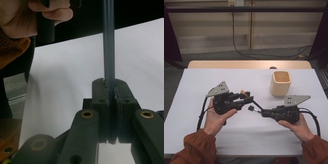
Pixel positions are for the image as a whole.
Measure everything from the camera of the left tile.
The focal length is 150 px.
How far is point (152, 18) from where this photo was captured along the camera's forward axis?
91.2cm

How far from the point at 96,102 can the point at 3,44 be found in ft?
0.795

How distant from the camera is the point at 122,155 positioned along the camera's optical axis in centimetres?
18.2

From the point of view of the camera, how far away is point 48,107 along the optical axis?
27.6 centimetres

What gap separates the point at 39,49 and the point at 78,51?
147 millimetres

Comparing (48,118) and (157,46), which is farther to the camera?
(157,46)

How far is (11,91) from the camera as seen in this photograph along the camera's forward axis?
151.7 centimetres

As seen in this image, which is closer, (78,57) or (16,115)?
(78,57)

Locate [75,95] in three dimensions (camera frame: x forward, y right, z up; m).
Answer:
(0.288, -0.012, -0.027)

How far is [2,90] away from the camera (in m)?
0.471

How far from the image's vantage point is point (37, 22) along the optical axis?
22.8 centimetres

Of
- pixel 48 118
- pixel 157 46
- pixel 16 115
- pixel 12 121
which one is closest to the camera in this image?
pixel 48 118

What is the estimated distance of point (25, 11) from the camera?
22.2cm

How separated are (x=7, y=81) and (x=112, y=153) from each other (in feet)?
5.614

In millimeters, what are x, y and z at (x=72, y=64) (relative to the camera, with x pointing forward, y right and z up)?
(384, -23, 45)

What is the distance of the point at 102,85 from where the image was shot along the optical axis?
9.9 cm

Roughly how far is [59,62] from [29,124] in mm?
197

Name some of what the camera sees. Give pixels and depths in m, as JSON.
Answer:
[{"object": "thin black handle", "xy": [108, 51], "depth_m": 0.083}]
